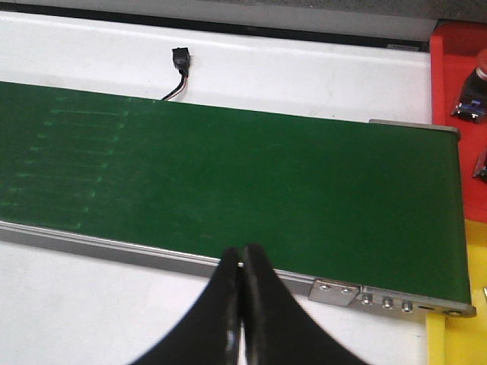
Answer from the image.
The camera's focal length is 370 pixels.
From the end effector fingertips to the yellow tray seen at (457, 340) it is 288 millimetres.
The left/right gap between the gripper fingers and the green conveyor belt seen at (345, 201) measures 82 millimetres right.
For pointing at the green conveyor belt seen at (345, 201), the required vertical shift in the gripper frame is down.
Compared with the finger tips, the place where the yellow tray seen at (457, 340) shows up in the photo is lower.
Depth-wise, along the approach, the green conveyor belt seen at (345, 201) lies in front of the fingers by 185 millimetres.
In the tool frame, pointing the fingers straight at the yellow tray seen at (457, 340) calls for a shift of 177 millimetres right and 171 millimetres down.
